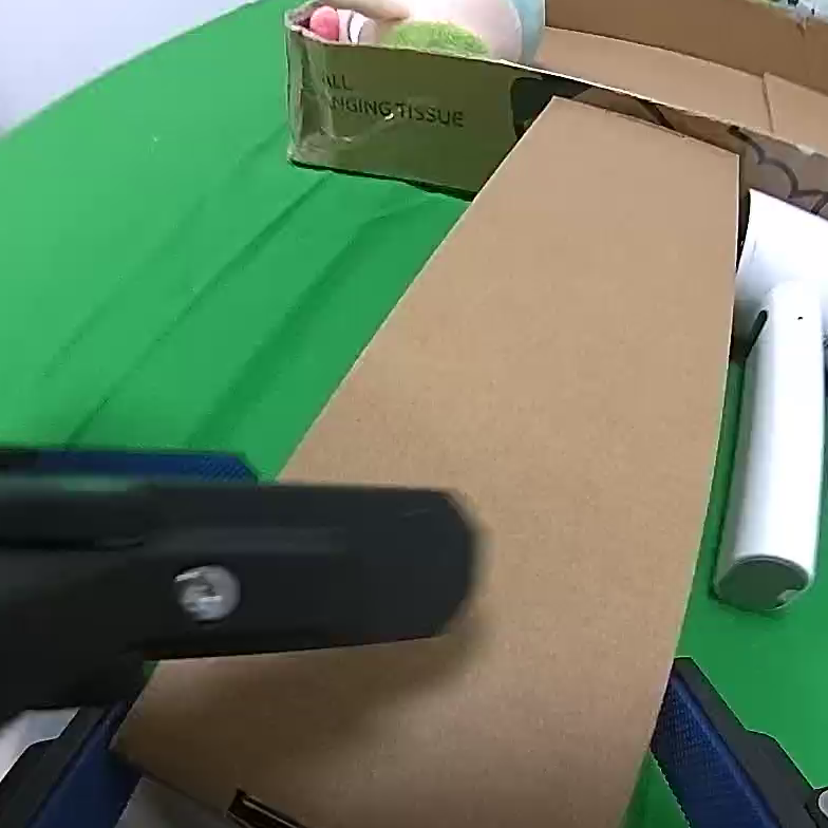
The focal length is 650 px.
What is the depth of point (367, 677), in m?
0.097
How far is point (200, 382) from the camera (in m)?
0.235
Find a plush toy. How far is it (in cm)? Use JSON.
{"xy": [458, 0], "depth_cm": 26.8}
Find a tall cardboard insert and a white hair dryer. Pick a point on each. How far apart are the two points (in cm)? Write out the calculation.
Tall cardboard insert: pixel (546, 377), depth: about 13.9 cm
White hair dryer: pixel (810, 281), depth: about 20.3 cm
Gap in the image plane: about 13.7 cm
Depth gap = 20.3 - 13.9 = 6.4 cm
Straight-line distance = sqrt(gap in the image plane^2 + depth gap^2) = sqrt(13.7^2 + 6.4^2) = 15.1 cm
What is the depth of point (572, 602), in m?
0.107
